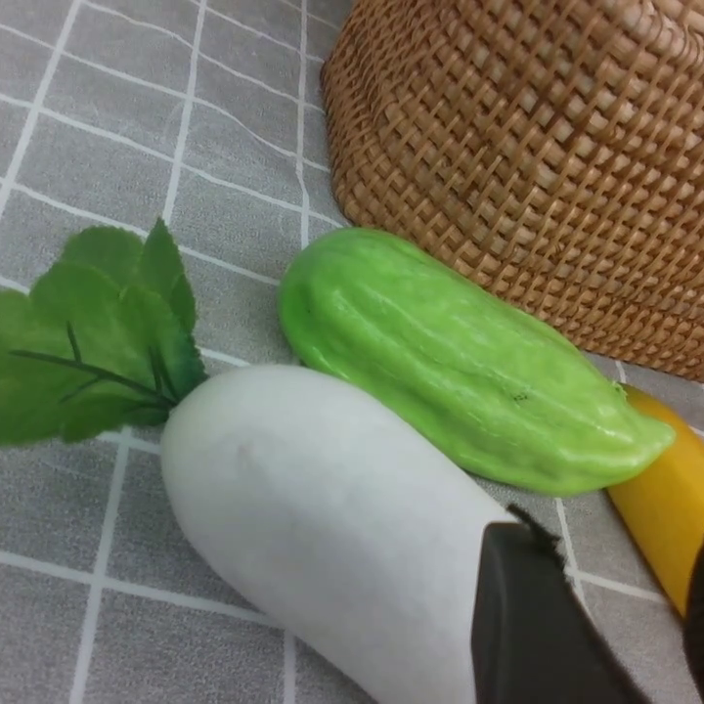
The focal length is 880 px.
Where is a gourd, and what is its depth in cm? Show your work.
Pixel: (391, 324)
Edge pixels: (296, 258), (628, 477)
Span in pixels = sqrt((628 - 296)^2 + (477 - 258)^2) = 398 px
Real span: about 13.0 cm
Distance = focal length * real span / span in pixels = 880 * 13.0 / 398 = 28.7 cm
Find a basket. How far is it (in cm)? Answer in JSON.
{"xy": [617, 150], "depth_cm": 28.9}
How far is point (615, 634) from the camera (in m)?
0.277
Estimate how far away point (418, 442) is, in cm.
21.8
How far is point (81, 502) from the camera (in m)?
0.217
